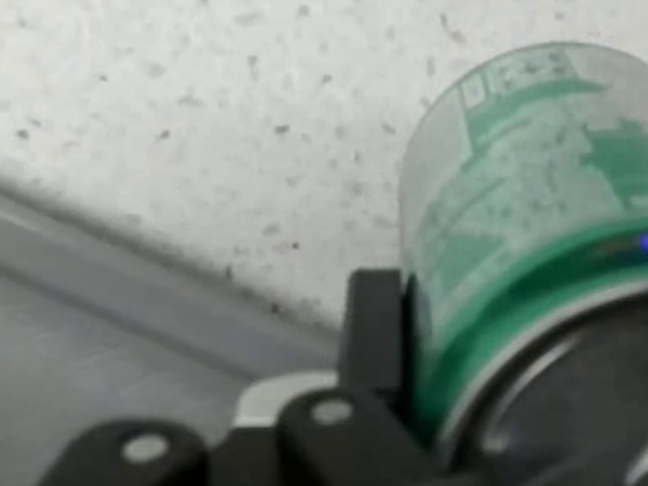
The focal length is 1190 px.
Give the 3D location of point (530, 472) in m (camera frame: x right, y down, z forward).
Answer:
(0.023, 0.026, 0.133)

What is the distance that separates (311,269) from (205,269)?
0.02m

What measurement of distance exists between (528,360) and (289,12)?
11.7cm

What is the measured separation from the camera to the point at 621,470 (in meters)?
0.13

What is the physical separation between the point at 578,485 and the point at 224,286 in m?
0.12

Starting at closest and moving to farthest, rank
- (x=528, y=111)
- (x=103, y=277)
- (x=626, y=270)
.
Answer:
(x=626, y=270)
(x=528, y=111)
(x=103, y=277)

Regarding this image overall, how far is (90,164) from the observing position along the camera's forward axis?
0.24 meters

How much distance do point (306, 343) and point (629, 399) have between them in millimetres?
104

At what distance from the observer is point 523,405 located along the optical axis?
0.427 ft

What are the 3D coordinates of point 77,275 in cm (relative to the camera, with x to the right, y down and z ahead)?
(-4.6, 0.6, 22.4)

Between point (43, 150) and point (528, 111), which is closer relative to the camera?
point (528, 111)

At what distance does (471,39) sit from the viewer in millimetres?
225

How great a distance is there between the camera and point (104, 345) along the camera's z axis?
0.802ft

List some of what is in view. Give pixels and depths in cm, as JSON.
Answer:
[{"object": "green can", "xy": [593, 171], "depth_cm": 14.7}]

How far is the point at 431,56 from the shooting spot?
0.23 m

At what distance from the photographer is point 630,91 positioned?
0.585ft

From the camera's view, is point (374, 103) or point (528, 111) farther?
point (374, 103)

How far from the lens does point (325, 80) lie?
0.23 metres
